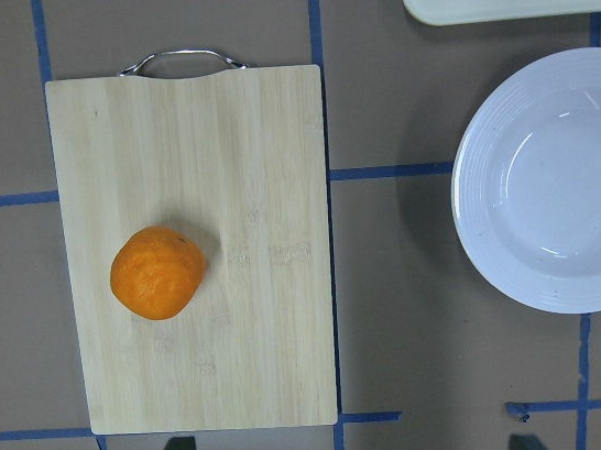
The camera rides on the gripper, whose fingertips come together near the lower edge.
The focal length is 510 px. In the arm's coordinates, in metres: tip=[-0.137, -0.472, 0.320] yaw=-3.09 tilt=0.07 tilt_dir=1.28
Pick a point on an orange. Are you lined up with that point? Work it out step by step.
Orange: pixel (159, 274)
Going straight down, the gripper lands at: (329, 269)
Error right in the image ~ -0.138 m
Error up in the image ~ 0.008 m
Image right, in the arm's axes = (cos(yaw), sin(yaw)) = (cos(-3.09), sin(-3.09)) = (-0.999, -0.052)
Image up, in the arm's axes = (-sin(yaw), cos(yaw)) = (0.052, -0.999)
Move = error right * image right + error up * image up = -0.138 * (-0.999, -0.052) + 0.008 * (0.052, -0.999) = (0.138, -0.001) m
Goal = tip + move = (-0.137, -0.472) + (0.138, -0.001) = (0.001, -0.473) m
Length of the move = sqrt(0.138**2 + (-0.001)**2) = 0.138 m
Lined up (within 0.02 m)? 0.138 >= 0.02, so no
